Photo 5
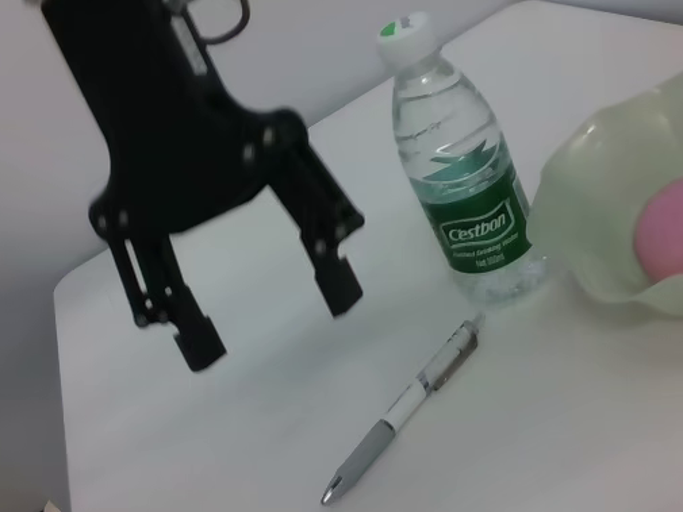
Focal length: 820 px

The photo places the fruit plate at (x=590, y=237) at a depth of 18.4 inches.
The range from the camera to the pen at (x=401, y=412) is 17.8 inches.
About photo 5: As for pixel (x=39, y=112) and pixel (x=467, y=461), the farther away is pixel (x=39, y=112).
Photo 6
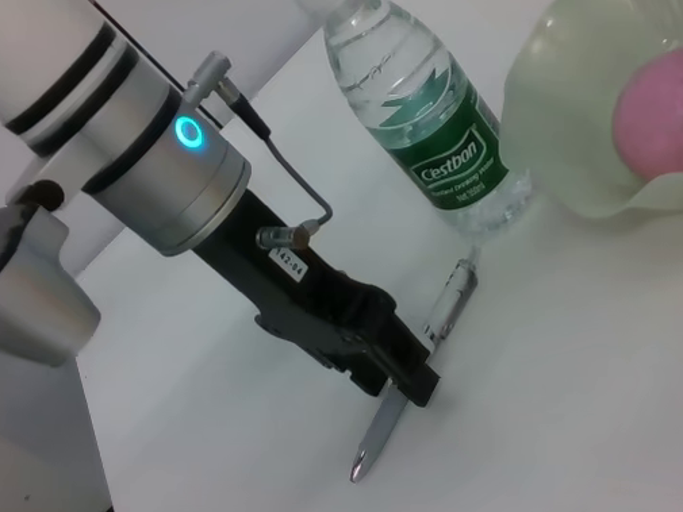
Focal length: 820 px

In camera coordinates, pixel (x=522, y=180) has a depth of 18.4 inches.
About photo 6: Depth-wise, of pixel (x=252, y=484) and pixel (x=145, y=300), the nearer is pixel (x=252, y=484).
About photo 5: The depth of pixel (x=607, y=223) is 19.2 inches.
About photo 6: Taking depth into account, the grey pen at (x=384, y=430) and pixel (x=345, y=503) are 1.6 inches apart.
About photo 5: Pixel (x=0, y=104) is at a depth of 30.3 inches.
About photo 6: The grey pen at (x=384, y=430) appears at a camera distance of 16.7 inches.
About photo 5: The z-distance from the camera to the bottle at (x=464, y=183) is 18.0 inches.
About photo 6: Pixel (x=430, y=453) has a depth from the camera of 15.9 inches.
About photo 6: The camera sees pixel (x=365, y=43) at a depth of 16.3 inches.
